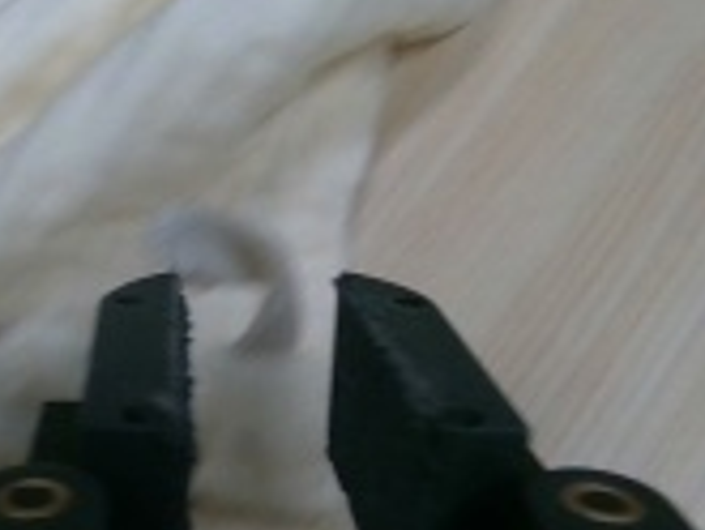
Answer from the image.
The point at (113, 403) and the point at (574, 250): which one is nearer to the camera? Return JSON.
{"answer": "point at (113, 403)"}
How much further away from here is the point at (506, 168) than the point at (160, 369)? Report lengths in mm. Return JSON.
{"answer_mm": 88}
Need depth of the point at (267, 83) from the camera. Report lengths in mm. Return JSON.
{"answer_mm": 150}
Measure how far the point at (583, 373) and the point at (224, 416) are from each other. Report lengths in mm. Return JSON.
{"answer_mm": 58}
If I'm looking through this camera, how far away is the point at (583, 373)? Report lengths in mm. Return JSON.
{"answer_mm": 155}
Measure how far the point at (574, 250) and the point at (160, 369) are from each other. Report lengths in mm. Return JSON.
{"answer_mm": 99}
depth of the point at (224, 416)
Report lengths in mm. Return JSON.
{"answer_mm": 135}
